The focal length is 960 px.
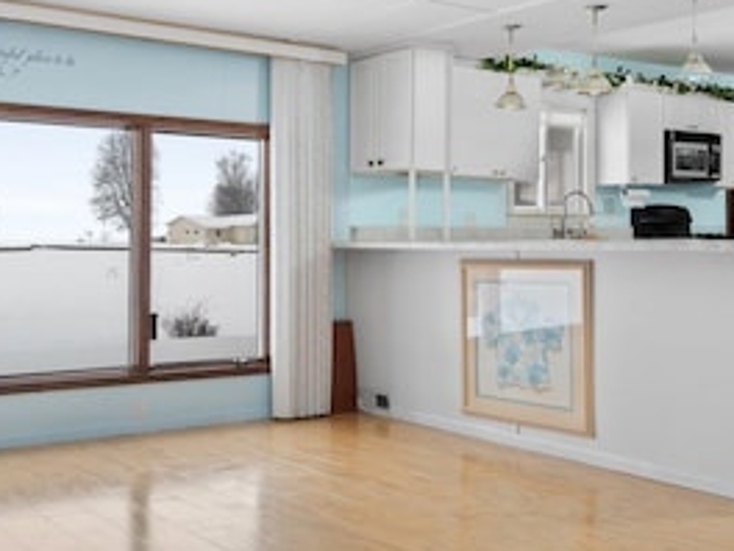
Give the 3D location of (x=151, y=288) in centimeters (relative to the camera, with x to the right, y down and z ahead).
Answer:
(-144, 8, 629)

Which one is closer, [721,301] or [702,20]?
[721,301]

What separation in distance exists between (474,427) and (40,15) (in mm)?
3725

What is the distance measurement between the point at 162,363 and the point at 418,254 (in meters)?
1.92

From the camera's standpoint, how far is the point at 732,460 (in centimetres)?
501

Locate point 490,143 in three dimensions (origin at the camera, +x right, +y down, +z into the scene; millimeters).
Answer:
(911, -1011, 7435)

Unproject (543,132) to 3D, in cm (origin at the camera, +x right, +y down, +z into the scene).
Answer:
(138, -116, 789)

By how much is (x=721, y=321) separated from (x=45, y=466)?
362cm

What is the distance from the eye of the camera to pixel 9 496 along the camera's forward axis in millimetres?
4601

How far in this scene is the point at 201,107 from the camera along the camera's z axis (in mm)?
6427

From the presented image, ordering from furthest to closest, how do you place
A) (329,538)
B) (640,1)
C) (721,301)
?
1. (640,1)
2. (721,301)
3. (329,538)

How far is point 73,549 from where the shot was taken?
3.86m

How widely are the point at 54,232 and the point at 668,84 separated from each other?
515 centimetres

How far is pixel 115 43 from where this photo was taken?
599cm

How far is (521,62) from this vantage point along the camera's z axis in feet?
24.4

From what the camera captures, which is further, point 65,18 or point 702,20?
point 702,20

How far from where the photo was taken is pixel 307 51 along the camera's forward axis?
265 inches

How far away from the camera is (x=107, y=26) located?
227 inches

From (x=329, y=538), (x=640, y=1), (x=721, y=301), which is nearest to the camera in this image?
(x=329, y=538)

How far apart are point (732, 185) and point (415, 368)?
149 inches

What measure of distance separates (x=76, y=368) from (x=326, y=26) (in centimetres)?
277

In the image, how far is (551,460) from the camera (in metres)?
5.74

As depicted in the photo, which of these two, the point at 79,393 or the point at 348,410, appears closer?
the point at 79,393
